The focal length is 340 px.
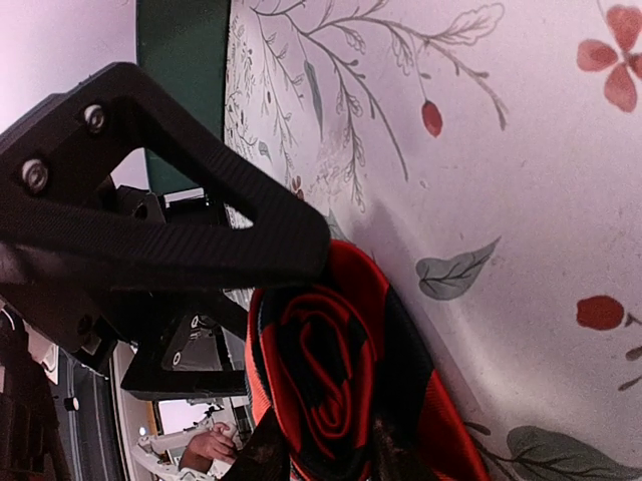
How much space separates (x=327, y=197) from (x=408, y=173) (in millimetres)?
48

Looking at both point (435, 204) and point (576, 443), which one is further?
point (435, 204)

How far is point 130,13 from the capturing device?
1.219 feet

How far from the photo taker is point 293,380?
0.09m

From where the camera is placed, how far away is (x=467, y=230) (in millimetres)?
63

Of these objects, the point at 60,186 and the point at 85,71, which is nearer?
the point at 60,186

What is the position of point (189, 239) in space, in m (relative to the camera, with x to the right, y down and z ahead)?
(-0.025, 0.000, 0.062)

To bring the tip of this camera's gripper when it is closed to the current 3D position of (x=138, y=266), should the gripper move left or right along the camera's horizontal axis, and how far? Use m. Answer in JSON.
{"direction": "left", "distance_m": 0.035}

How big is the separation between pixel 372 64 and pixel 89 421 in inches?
187.71

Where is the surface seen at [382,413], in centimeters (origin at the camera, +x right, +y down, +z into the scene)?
(1.6, 4.6, 8.1)

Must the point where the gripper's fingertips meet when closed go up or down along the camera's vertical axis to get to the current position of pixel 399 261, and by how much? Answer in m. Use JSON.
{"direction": "up", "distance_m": 0.046}

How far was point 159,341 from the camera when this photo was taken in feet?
0.43

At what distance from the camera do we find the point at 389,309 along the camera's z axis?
0.09m

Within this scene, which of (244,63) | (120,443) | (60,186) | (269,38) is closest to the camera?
(60,186)

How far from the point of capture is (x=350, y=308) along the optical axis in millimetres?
92

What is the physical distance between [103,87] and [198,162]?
36mm

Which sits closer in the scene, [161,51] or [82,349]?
[82,349]

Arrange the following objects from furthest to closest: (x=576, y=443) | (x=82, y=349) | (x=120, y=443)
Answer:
(x=120, y=443) > (x=82, y=349) > (x=576, y=443)

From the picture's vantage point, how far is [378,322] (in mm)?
92

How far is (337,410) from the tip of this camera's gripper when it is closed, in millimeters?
13

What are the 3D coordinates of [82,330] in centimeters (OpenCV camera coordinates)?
(-8.3, 3.2, 9.5)

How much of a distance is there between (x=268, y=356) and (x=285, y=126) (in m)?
0.11

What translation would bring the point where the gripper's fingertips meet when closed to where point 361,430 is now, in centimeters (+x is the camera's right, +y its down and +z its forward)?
(0.9, -0.2, -1.4)

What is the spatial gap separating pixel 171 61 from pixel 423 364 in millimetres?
315

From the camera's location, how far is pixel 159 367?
0.409ft

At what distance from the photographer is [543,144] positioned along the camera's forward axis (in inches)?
1.74

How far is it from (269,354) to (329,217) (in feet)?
0.18
